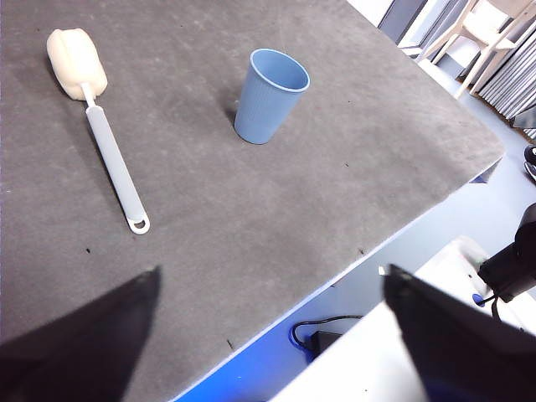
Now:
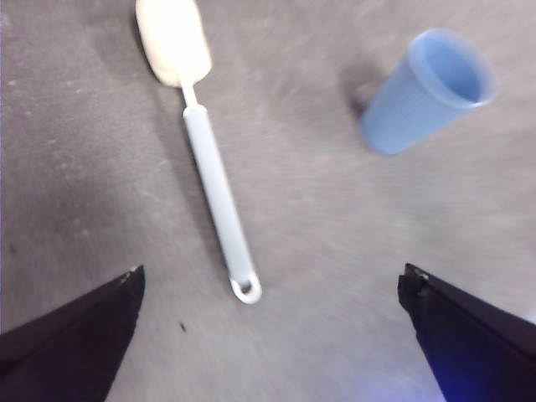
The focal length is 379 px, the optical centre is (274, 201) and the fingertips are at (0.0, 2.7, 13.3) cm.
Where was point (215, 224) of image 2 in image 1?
[113, 184]
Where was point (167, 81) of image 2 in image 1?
[73, 94]
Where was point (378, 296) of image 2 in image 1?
[250, 231]
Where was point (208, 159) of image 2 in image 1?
[106, 140]
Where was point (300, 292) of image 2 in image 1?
[185, 229]
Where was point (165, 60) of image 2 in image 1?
[70, 76]
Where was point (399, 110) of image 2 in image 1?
[252, 103]
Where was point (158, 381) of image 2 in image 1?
[68, 284]
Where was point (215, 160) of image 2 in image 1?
[112, 141]
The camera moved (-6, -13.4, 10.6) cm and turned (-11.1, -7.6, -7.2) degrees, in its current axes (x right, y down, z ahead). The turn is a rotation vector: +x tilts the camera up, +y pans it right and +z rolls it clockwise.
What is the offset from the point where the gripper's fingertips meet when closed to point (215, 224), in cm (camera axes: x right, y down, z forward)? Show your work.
In image 1: (113, 184)
Lens distortion: small
Corrected for the turn = (113, 184) rotated by (11.1, 7.6, 7.2) degrees = (173, 94)
Parallax in y = 94 - 224 = -130 px
Pixels from centre = 94 - 201 = -107 px
Depth = (focal length * move down - pixels from centre * move ahead) / parallax = (379 * (-13.4) - (-107) * 10.6) / (-130) = (-5078.6 - (-1134.2)) / (-130) = -3944.4 / (-130) = 30.3 cm
Right of the camera = (x - centre x) * depth / focal length = (215 - 274) * 30.3 / 379 = -4.7 cm
Down from the camera = (y - centre y) * depth / focal length = (224 - 201) * 30.3 / 379 = 1.8 cm
From the fingertips = (right, down, depth) - fingertips = (-4.7, 1.8, 30.3) - (0.0, 2.7, 13.3) = (-4.7, -0.9, 17.0) cm
Is that point where the fingertips would close? no
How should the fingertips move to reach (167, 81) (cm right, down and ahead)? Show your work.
In image 1: (73, 94)
Lens distortion: small
Corrected for the turn = (73, 94) rotated by (11.1, 7.6, 7.2) degrees = (140, -4)
Parallax in y = -4 - 81 = -85 px
Pixels from centre = -4 - 201 = -205 px
Depth = (focal length * move down - pixels from centre * move ahead) / parallax = (379 * (-13.4) - (-205) * 10.6) / (-85) = (-5078.6 - (-2173)) / (-85) = -2905.6 / (-85) = 34.2 cm
Right of the camera = (x - centre x) * depth / focal length = (167 - 274) * 34.2 / 379 = -9.7 cm
Down from the camera = (y - centre y) * depth / focal length = (81 - 201) * 34.2 / 379 = -10.8 cm
From the fingertips = (right, down, depth) - fingertips = (-9.7, -10.8, 34.2) - (0.0, 2.7, 13.3) = (-9.7, -13.5, 20.9) cm
Is that point where the fingertips would close? no
